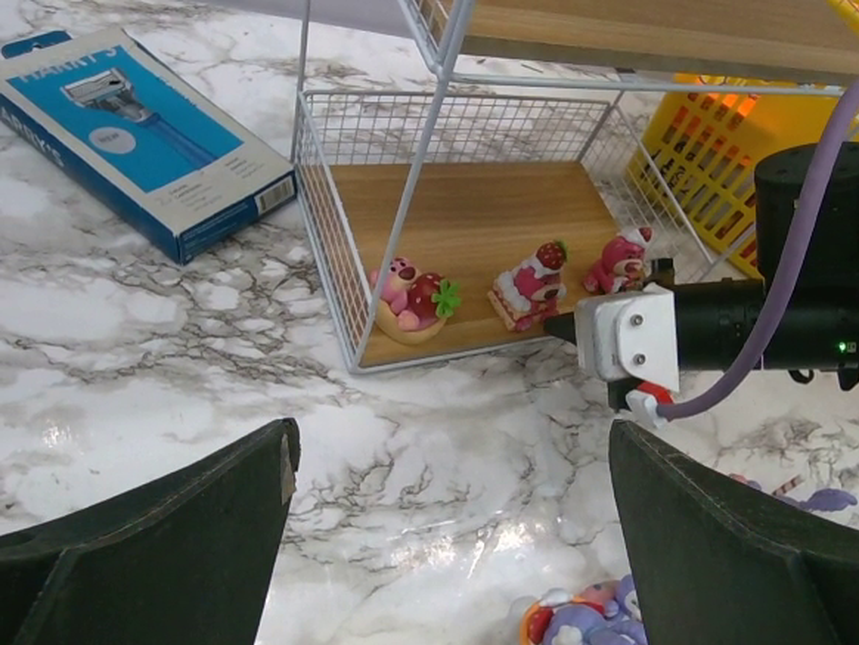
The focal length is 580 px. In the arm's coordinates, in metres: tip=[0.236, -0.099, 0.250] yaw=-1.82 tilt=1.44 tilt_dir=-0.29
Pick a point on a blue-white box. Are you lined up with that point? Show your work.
Blue-white box: pixel (140, 140)
Going straight down, the gripper lands at: (337, 596)
Gap right in the image ≈ -0.184 m
Gap up in the image ≈ 0.294 m
Image right, in the arm's axes = (cos(yaw), sin(yaw)) = (cos(-1.82), sin(-1.82)) = (-0.247, -0.969)
Image up, in the arm's axes = (-sin(yaw), cos(yaw)) = (0.969, -0.247)
Move = gap right × image right + gap up × image up = -0.184 × (-0.247, -0.969) + 0.294 × (0.969, -0.247) = (0.330, 0.106) m
Goal = tip + move = (0.236, -0.099) + (0.330, 0.106) = (0.566, 0.007) m
Length of the move = √(0.330² + 0.106²) = 0.347 m
Lined up (within 0.02 m)? 0.347 ≥ 0.02, so no
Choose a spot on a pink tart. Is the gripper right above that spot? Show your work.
Pink tart: pixel (411, 301)
Going straight down, the gripper lands at: (337, 596)
Gap right in the image ≈ 0.020 m
Gap up in the image ≈ 0.182 m
Image right, in the arm's axes = (cos(yaw), sin(yaw)) = (cos(-1.82), sin(-1.82)) = (-0.247, -0.969)
Image up, in the arm's axes = (-sin(yaw), cos(yaw)) = (0.969, -0.247)
Move = gap right × image right + gap up × image up = 0.020 × (-0.247, -0.969) + 0.182 × (0.969, -0.247) = (0.171, -0.064) m
Goal = tip + move = (0.236, -0.099) + (0.171, -0.064) = (0.407, -0.163) m
Length of the move = √(0.171² + (-0.064)²) = 0.183 m
Lined up (within 0.02 m)? 0.183 ≥ 0.02, so no
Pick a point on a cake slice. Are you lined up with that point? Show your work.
Cake slice: pixel (527, 285)
Going straight down, the gripper lands at: (337, 596)
Gap right in the image ≈ 0.105 m
Gap up in the image ≈ 0.215 m
Image right, in the arm's axes = (cos(yaw), sin(yaw)) = (cos(-1.82), sin(-1.82)) = (-0.247, -0.969)
Image up, in the arm's axes = (-sin(yaw), cos(yaw)) = (0.969, -0.247)
Move = gap right × image right + gap up × image up = 0.105 × (-0.247, -0.969) + 0.215 × (0.969, -0.247) = (0.182, -0.155) m
Goal = tip + move = (0.236, -0.099) + (0.182, -0.155) = (0.418, -0.254) m
Length of the move = √(0.182² + (-0.155)²) = 0.239 m
Lined up (within 0.02 m)? 0.239 ≥ 0.02, so no
